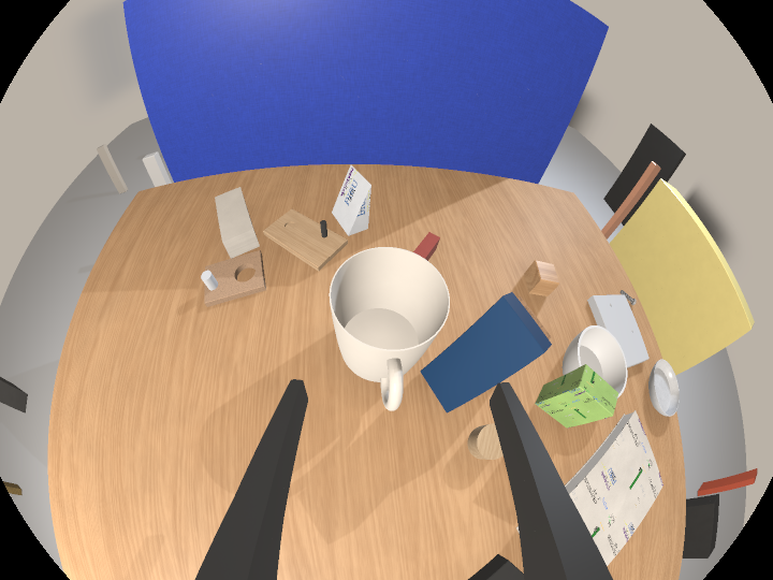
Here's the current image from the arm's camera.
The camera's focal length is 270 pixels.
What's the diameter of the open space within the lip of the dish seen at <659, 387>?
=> 9.9cm
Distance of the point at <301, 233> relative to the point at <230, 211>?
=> 11.2cm
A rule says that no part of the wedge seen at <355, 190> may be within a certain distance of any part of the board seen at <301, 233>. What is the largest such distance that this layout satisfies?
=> 1.2cm
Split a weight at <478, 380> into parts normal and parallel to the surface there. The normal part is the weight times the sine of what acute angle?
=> 21°
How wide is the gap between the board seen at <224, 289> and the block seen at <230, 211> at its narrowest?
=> 0.8cm
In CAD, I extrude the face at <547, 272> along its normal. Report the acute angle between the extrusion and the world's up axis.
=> 0°
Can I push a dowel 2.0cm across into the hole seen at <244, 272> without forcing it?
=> Yep
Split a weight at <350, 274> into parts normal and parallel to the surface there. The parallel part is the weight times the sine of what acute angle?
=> 90°
